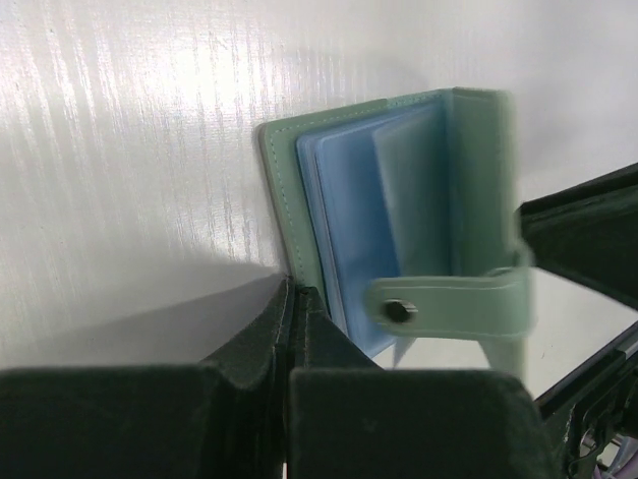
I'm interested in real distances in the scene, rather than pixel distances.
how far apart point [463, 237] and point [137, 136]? Straight line: 0.131 metres.
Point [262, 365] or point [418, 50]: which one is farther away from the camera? Probably point [418, 50].
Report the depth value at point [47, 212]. Approximately 0.104 metres.
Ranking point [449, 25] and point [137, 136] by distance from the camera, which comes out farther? Point [449, 25] is further away.
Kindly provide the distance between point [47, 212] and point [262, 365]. ~0.073 metres
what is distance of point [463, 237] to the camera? Around 0.171 metres.
